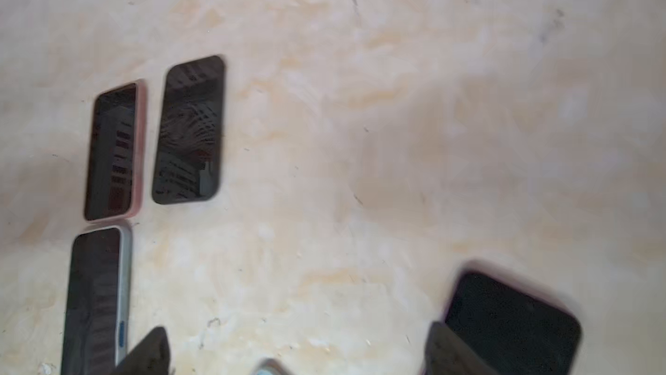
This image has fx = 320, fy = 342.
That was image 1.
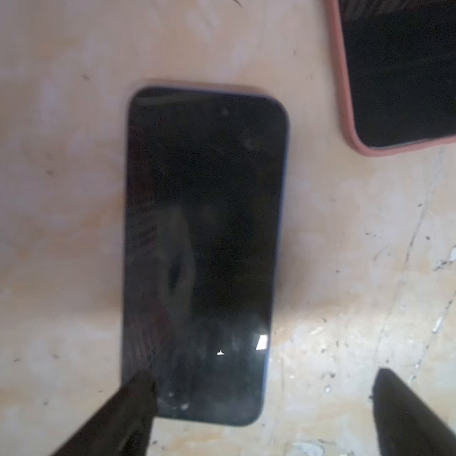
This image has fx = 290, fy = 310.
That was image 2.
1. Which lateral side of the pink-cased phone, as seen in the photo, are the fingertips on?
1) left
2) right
1)
